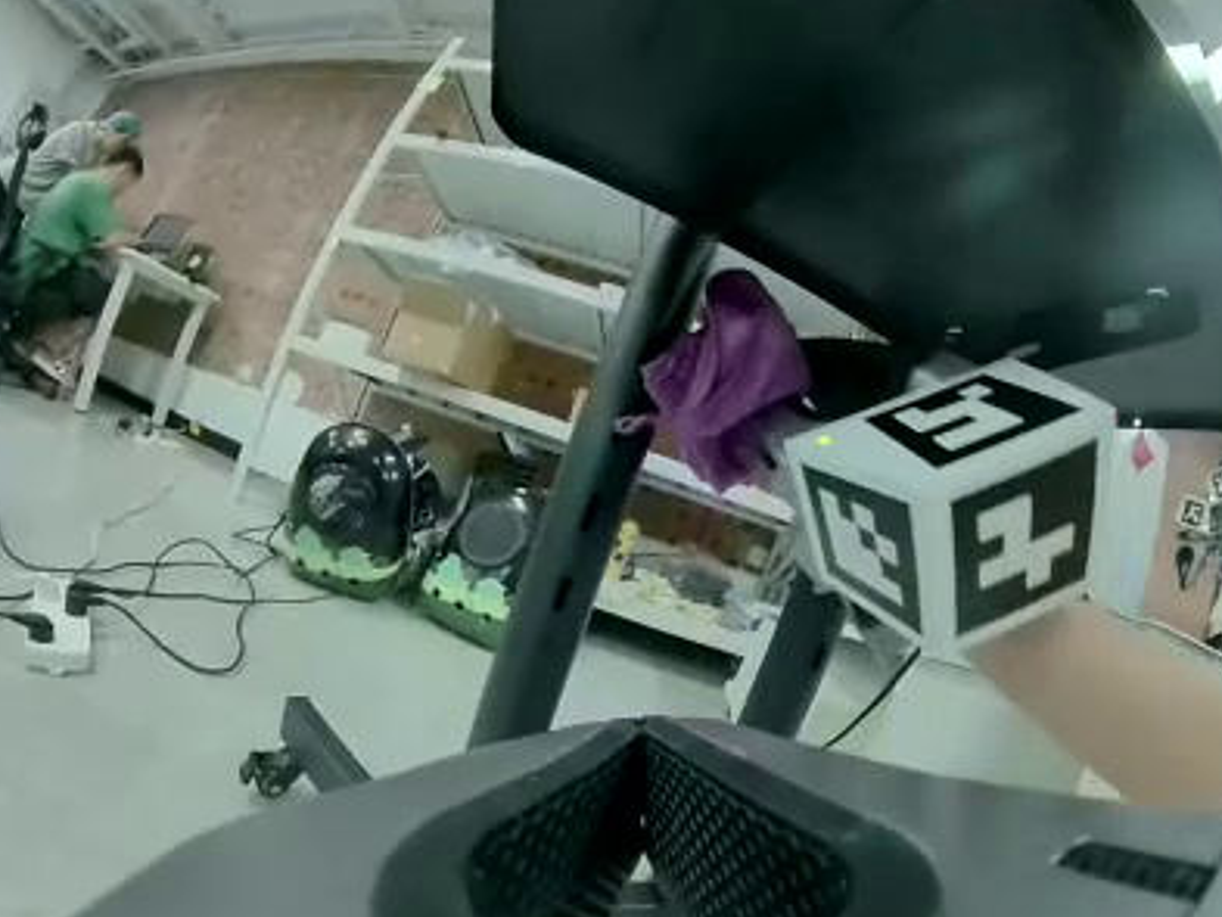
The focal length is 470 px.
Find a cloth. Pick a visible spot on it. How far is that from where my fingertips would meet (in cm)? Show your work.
Where the fingertips would meet: pixel (662, 711), depth ≈ 11.0 cm
Cloth: pixel (729, 387), depth ≈ 21.8 cm
Forward = object depth - fingertip depth = 21.8 - 11.0 = 10.8 cm
Right of the fingertips ≈ 3.9 cm
Down from the fingertips ≈ -10.5 cm
Distance = √(forward² + right² + down²) = √(10.8² + 3.9² + (-10.5)²) = 15.6 cm
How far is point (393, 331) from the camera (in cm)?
125.8
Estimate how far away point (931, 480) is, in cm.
10.8
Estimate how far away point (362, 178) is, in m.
1.389
